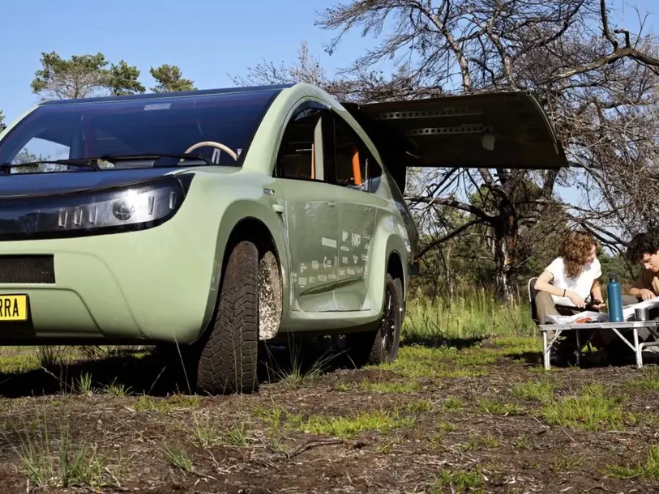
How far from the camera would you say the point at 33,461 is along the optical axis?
3.52 metres

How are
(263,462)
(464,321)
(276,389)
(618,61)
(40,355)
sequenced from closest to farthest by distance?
(263,462), (276,389), (40,355), (464,321), (618,61)

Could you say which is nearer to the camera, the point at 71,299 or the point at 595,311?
the point at 71,299

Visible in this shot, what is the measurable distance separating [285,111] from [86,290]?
198cm

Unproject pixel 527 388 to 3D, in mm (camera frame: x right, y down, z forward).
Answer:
(1060, 759, 5941)

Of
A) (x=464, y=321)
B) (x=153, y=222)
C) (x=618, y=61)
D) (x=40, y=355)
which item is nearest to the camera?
(x=153, y=222)

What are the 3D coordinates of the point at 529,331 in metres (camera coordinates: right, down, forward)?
(2.23, 0.94, 12.35)

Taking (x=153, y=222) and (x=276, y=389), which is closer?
(x=153, y=222)

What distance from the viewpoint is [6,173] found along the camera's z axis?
602 centimetres

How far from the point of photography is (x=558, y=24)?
56.5 feet

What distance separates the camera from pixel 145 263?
4.91 metres

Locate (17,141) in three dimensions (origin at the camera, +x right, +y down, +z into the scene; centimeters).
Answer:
(-184, -63, 647)

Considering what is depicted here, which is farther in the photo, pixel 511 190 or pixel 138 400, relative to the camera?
pixel 511 190

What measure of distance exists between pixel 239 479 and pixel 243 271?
1988mm

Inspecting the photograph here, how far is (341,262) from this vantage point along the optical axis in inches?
276

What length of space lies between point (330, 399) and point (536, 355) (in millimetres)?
4100

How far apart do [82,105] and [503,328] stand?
266 inches

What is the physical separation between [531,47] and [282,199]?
37.1ft

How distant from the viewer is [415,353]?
31.0 feet

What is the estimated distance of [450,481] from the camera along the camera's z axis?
3500 mm

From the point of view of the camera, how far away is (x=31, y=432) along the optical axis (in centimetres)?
432

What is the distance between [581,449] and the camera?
13.4ft

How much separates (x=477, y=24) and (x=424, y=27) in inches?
44.9
